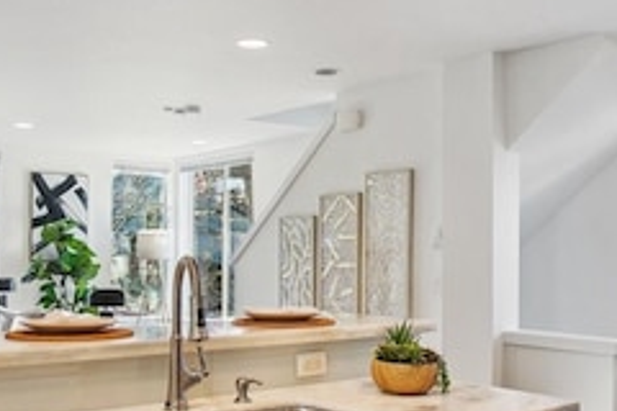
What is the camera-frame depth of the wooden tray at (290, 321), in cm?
269.8
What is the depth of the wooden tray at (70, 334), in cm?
216.8
